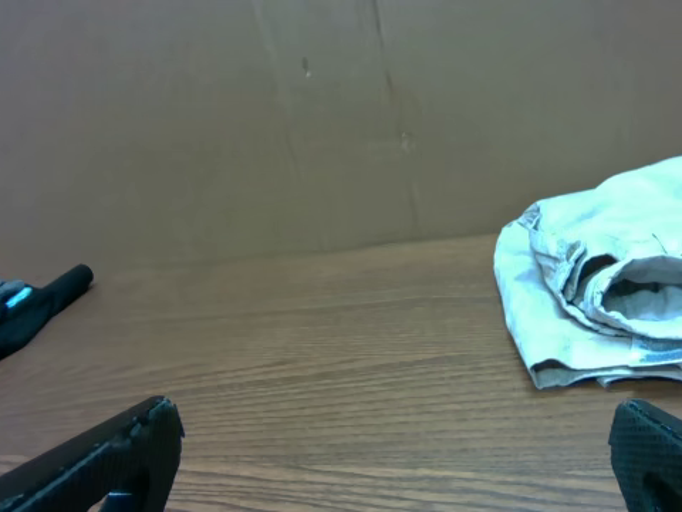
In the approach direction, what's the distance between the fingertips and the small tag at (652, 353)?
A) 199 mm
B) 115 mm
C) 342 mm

A) 199 mm

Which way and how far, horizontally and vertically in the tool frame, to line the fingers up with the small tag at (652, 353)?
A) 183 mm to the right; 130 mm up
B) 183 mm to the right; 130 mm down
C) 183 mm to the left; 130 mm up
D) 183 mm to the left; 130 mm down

B) 183 mm to the right; 130 mm down

